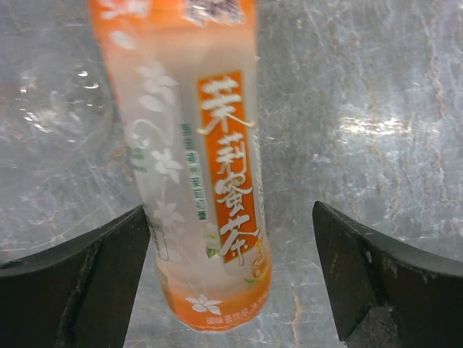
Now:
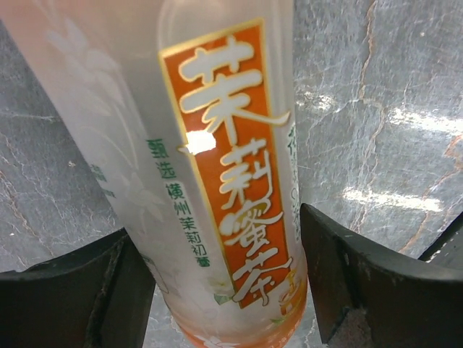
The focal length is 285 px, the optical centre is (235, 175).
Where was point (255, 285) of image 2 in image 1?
moved
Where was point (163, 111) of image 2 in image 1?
moved
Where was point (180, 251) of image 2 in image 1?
moved
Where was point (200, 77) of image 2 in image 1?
moved
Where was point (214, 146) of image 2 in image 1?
moved
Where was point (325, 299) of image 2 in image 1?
on the gripper
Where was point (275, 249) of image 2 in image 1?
moved
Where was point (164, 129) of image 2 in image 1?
moved
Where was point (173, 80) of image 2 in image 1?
moved
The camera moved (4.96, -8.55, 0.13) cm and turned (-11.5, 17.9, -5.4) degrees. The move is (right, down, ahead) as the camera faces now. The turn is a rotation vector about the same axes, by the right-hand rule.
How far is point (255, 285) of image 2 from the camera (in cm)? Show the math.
Match in image 1: it moved, so can't triangulate
Depth by eye: about 8.3 cm
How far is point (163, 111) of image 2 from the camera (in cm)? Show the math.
Match in image 1: it moved, so can't triangulate
Depth by eye: about 5.3 cm
